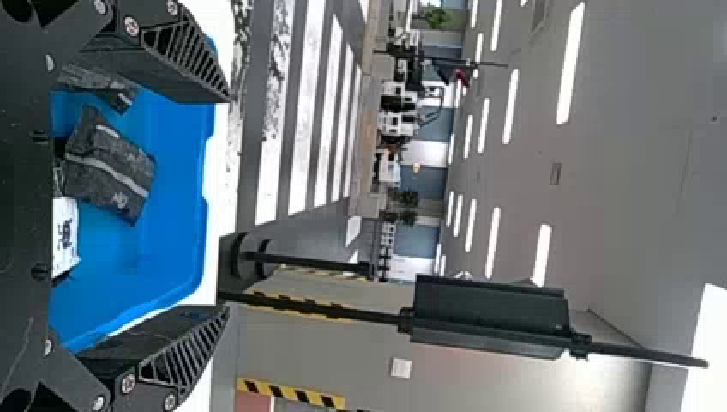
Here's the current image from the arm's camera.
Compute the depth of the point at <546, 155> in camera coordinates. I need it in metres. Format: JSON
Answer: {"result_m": 4.6}
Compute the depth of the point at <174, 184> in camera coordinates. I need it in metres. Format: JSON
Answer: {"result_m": 0.5}
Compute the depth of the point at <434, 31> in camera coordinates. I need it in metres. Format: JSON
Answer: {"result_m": 10.4}
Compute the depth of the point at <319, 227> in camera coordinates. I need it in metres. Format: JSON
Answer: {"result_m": 4.8}
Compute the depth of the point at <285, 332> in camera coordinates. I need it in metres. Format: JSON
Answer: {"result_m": 2.6}
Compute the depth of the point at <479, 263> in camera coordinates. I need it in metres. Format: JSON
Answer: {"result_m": 7.1}
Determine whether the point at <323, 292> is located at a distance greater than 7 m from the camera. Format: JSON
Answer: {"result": false}
